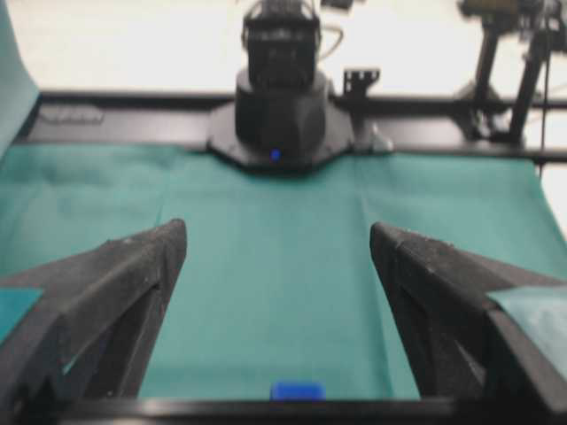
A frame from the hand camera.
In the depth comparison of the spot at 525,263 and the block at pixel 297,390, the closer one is the block at pixel 297,390.
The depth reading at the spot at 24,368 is nine centimetres.
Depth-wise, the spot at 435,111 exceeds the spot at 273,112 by seventeen centimetres.
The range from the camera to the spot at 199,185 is seventy centimetres.
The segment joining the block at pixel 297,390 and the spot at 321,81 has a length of forty-five centimetres.
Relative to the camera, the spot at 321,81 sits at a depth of seventy-three centimetres.
